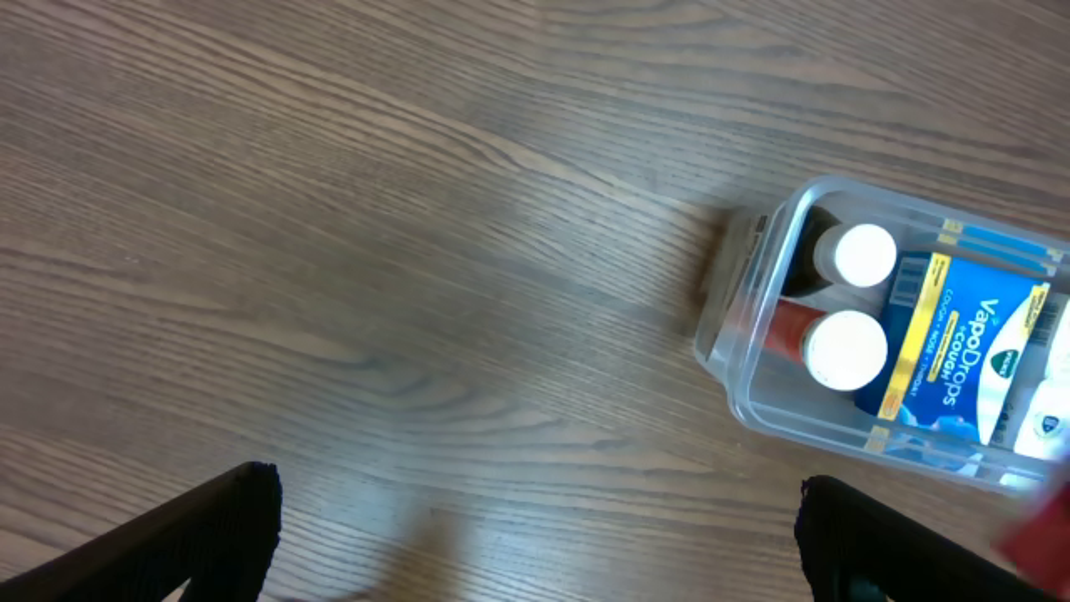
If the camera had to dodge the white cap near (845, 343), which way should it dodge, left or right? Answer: left
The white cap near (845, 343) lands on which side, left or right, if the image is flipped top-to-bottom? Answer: right
